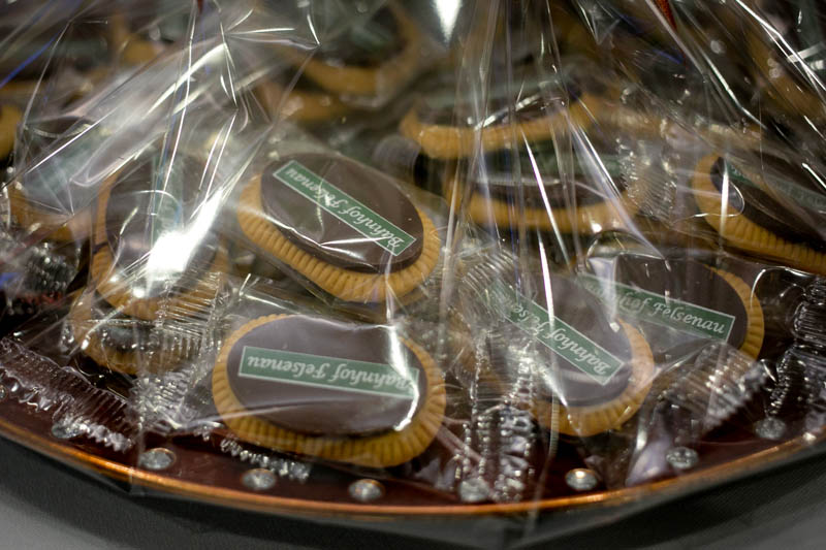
<question>distance from camera to the green label at [327, 373]? [centimeters] Roughly is fine. Answer in a sentence.</question>
<answer>The green label at [327, 373] lies at roughly 31 centimeters from the camera.</answer>
<question>Distance of the green label at [327, 373] relative to the spot at [774, 188]? [centimeters] Roughly is fine. Answer in a sentence.</question>
<answer>Taking depth into account, the spot at [774, 188] and the green label at [327, 373] are 16 centimeters apart.</answer>
<question>What's the z-distance of the chocolate coating at [325, 397] from the camera? [centimeters] Roughly is fine. Answer in a sentence.</question>
<answer>Along the camera's viewing axis, the chocolate coating at [325, 397] is 31 centimeters out.</answer>
<question>What's the range from the camera to the spot at [281, 239]? [centimeters] Roughly is fine. Answer in a sentence.</question>
<answer>From the lens, the spot at [281, 239] is about 34 centimeters away.</answer>
